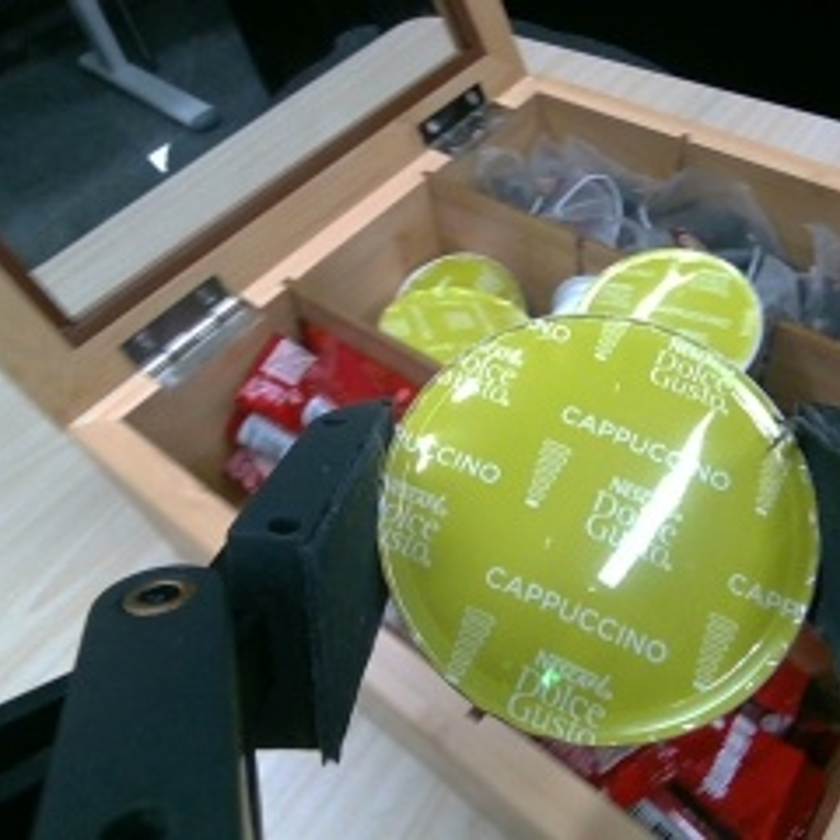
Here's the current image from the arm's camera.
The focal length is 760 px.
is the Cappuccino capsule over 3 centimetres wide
yes

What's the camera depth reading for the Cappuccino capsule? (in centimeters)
about 7.7 centimetres

